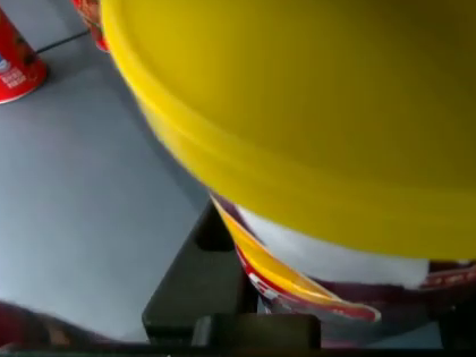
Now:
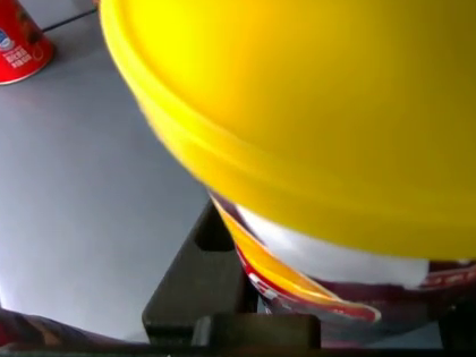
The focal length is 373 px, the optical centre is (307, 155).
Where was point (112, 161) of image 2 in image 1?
[105, 175]
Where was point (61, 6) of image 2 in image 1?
[54, 28]
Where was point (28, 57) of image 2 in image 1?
[24, 77]
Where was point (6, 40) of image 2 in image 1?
[2, 62]
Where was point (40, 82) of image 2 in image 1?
[35, 100]
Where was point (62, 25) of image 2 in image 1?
[56, 46]
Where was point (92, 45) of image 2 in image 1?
[84, 65]
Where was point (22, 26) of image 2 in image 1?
[18, 49]
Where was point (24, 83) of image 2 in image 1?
[19, 102]
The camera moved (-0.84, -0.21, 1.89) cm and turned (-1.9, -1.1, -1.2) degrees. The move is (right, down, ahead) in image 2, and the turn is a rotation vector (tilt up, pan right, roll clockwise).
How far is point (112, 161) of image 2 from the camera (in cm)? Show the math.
Same point in image 1: (105, 175)
Lens distortion: small
Corrected for the turn = (105, 175) rotated by (1.9, 1.1, 1.2) degrees = (114, 158)
Parallax in y = 158 - 161 = -3 px, too small to triangulate
Depth ~ 27.8 cm
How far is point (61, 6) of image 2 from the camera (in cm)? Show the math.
Same point in image 1: (54, 28)
Lens distortion: small
Corrected for the turn = (54, 28) rotated by (1.9, 1.1, 1.2) degrees = (64, 11)
Parallax in y = 11 - 6 = 5 px, too small to triangulate
Depth ~ 39.1 cm
